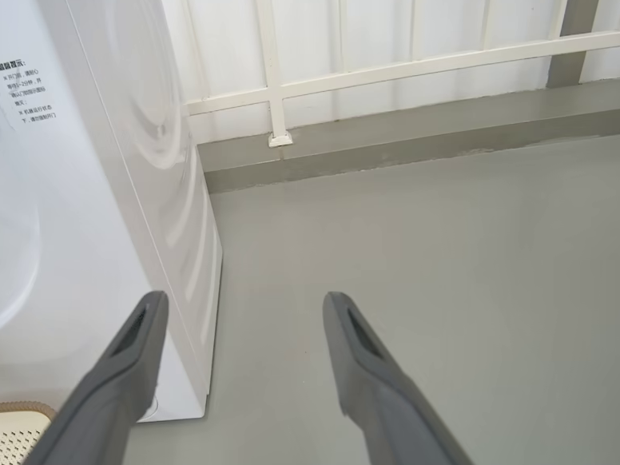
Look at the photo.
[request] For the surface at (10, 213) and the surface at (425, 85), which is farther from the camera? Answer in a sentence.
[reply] The surface at (425, 85) is more distant.
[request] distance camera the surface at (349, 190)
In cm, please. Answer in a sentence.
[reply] Its depth is about 107.9 cm.
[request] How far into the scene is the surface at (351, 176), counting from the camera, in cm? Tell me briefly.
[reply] 113.8 cm from the camera.
